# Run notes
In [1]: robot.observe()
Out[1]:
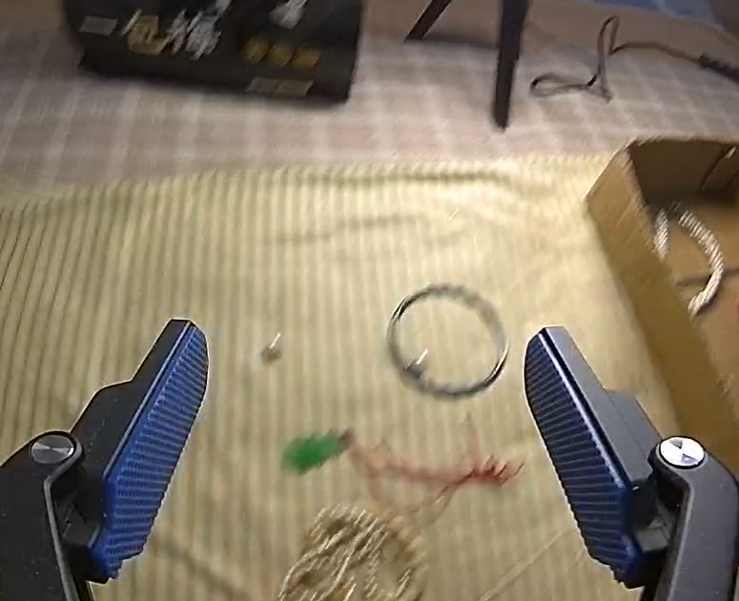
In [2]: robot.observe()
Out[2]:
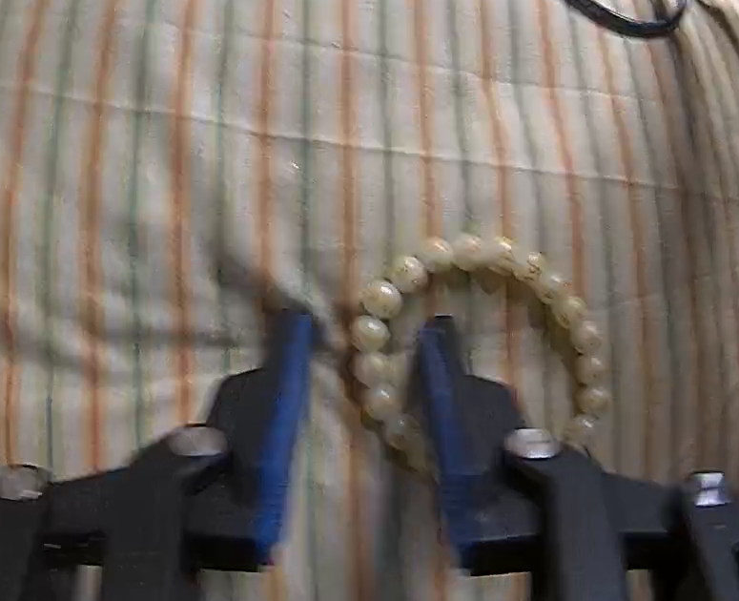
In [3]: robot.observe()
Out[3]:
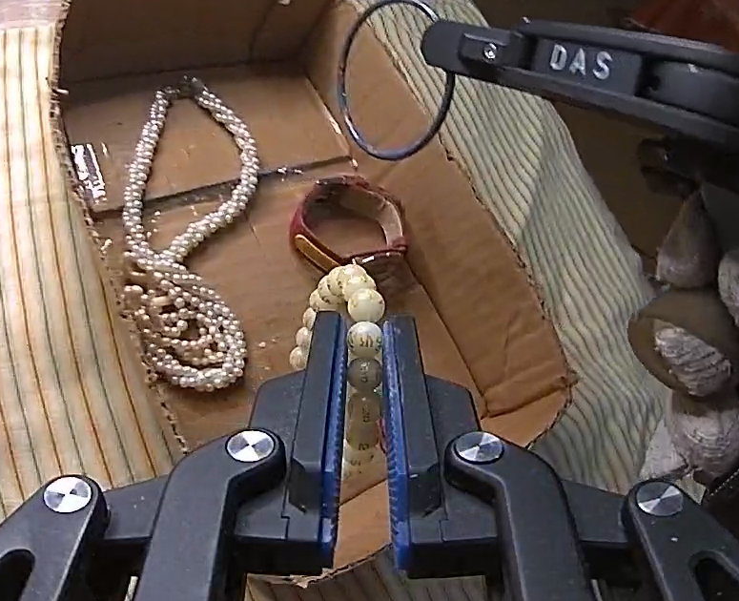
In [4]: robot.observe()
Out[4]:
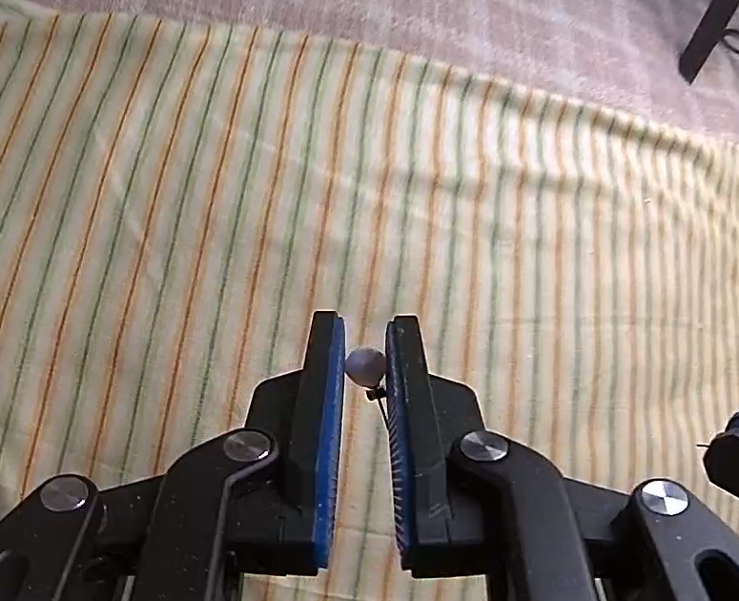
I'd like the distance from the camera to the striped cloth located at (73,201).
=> roughly 16.6 centimetres
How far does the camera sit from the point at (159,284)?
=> roughly 17.2 centimetres
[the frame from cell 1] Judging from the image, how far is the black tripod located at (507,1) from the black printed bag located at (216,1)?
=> roughly 22.5 centimetres
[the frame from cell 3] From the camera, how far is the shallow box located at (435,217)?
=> roughly 30.6 centimetres
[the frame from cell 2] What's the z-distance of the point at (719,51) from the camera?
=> roughly 15.9 centimetres
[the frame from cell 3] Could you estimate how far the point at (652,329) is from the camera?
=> roughly 14.5 centimetres
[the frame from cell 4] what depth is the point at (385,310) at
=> roughly 19.4 centimetres
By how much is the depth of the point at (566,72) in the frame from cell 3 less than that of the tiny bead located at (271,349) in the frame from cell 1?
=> 20.3 centimetres
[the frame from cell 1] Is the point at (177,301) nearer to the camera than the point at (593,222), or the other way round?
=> the point at (177,301)
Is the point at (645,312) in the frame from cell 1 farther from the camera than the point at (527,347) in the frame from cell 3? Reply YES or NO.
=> YES
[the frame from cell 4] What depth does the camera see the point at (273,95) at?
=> roughly 19.9 centimetres
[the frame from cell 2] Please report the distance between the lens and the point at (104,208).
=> roughly 11.1 centimetres
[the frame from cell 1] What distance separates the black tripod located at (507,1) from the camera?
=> roughly 40.7 centimetres
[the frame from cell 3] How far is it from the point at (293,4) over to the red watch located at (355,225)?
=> roughly 13.0 centimetres
